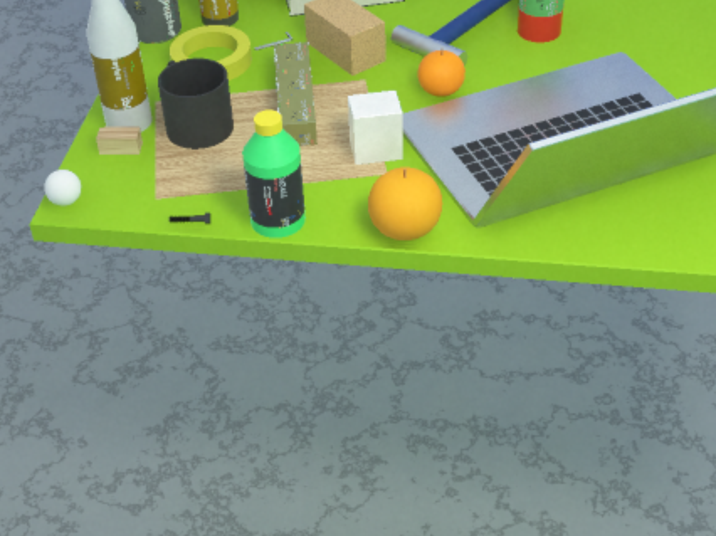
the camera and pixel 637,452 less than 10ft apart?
Yes
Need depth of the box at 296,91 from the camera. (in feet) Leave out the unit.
4.9
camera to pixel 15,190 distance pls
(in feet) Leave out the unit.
9.3
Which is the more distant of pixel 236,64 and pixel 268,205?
pixel 236,64
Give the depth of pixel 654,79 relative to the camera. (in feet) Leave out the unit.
5.0
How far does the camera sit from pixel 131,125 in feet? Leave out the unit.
4.9
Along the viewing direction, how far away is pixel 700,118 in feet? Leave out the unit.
4.2
